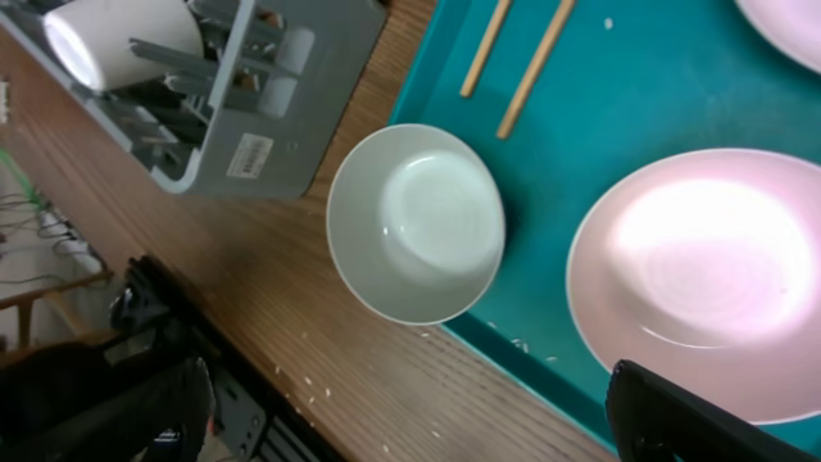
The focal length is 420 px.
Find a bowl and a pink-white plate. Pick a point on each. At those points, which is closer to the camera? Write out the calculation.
Bowl: at (414, 203), depth ~ 29.3 cm
Pink-white plate: at (694, 263), depth ~ 21.3 cm
Comparison: 21.3 < 29.3
Closer to the camera: pink-white plate
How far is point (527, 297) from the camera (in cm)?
26.5
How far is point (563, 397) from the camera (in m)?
0.252
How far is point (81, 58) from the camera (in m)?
0.295
